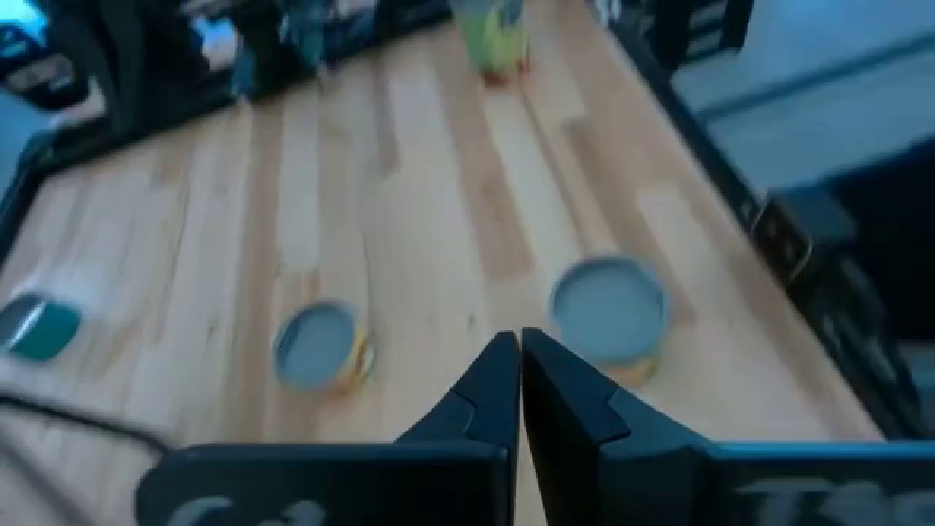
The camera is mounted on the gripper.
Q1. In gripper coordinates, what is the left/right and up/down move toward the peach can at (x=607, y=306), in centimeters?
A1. You'd move 6.5 centimeters right and 5.6 centimeters down.

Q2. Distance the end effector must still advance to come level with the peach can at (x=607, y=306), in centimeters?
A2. 14.8 centimeters in the pointing direction.

